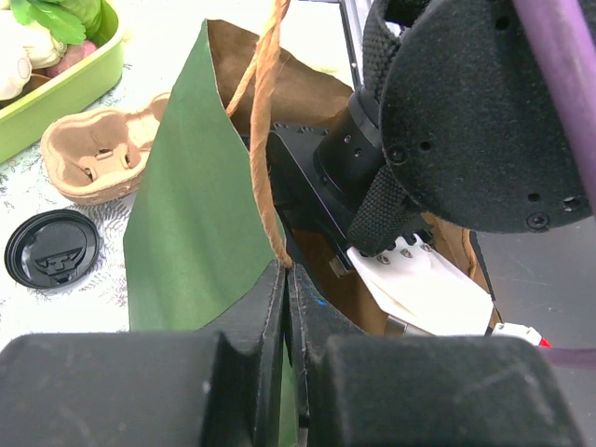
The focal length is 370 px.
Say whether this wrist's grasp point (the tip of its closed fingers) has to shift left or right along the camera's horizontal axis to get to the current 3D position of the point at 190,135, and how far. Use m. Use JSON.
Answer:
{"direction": "left", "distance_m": 0.051}

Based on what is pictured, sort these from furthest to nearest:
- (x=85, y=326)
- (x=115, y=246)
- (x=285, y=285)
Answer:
1. (x=115, y=246)
2. (x=85, y=326)
3. (x=285, y=285)

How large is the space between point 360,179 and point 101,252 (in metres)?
0.349

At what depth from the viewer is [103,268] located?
0.401m

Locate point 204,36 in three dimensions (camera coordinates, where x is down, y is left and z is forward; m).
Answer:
(-0.094, 0.043, 0.180)

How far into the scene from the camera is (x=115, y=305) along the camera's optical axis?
384 mm

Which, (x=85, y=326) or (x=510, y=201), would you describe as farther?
(x=85, y=326)

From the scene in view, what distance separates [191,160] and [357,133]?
0.087 meters

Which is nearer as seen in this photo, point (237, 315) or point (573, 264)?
point (237, 315)

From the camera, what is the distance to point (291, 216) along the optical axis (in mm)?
191

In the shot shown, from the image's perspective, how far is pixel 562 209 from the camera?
0.264ft

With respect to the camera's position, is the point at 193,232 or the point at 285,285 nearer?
the point at 285,285

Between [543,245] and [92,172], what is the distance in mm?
581

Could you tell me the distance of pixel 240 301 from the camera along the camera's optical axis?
10.0cm

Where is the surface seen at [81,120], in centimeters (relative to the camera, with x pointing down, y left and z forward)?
(-11.9, 23.3, 40.3)

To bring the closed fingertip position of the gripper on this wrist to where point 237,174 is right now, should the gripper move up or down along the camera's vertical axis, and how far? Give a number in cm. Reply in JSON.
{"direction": "up", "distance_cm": 4.1}

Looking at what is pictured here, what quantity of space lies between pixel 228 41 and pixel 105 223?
311 millimetres

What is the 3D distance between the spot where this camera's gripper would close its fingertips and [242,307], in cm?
5.6

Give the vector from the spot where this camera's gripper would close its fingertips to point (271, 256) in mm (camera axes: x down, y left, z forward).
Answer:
(-6, 6, -7)

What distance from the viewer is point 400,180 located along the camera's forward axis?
9.3 centimetres

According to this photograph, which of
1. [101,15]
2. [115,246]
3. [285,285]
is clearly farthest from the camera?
[101,15]

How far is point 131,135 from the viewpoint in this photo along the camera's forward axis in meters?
0.408

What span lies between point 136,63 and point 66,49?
4.47 inches

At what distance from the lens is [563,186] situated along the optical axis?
0.253ft

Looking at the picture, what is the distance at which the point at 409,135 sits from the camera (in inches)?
3.33

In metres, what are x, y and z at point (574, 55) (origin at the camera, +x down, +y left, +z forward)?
(-0.029, -0.049, 0.062)
